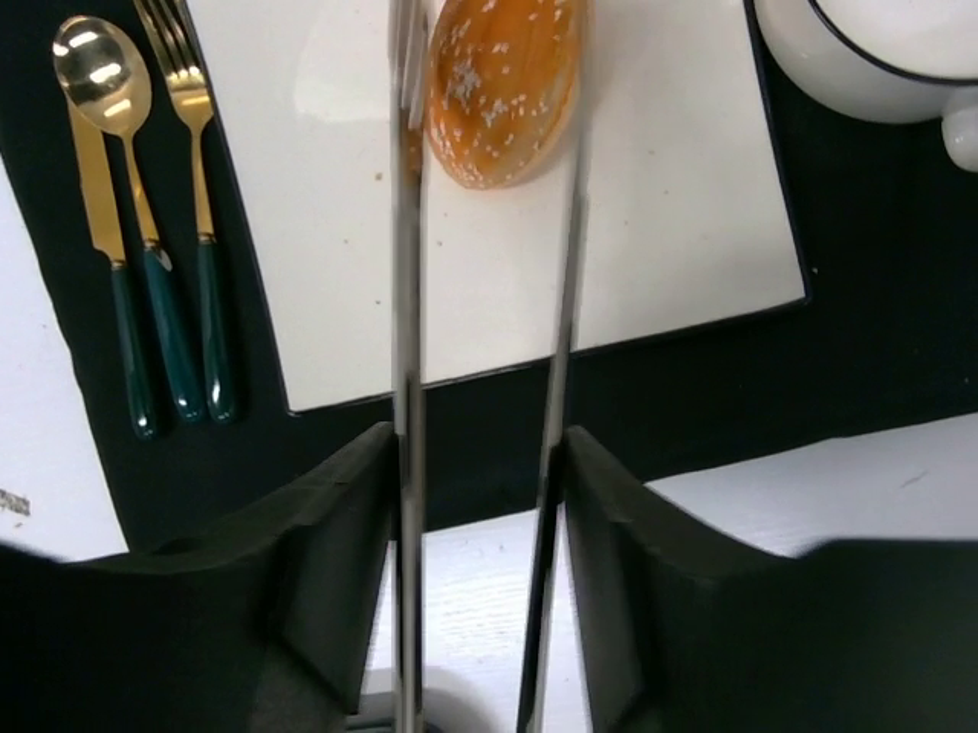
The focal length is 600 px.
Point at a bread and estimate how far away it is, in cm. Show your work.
Position in the image: (505, 84)
Edges: (424, 95), (576, 95)
Apparent span = 576 - 424 = 152 px
Real span ≈ 5.2 cm
Distance from the camera = focal length · real span / apparent span = 600 · 5.2 / 152 = 20.5 cm
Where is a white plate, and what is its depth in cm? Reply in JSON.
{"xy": [657, 229], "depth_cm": 22.5}
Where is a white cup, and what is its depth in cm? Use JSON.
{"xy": [871, 52], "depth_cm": 17.8}
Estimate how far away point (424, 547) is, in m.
0.277
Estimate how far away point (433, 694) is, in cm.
28.7
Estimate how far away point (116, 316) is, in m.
0.279
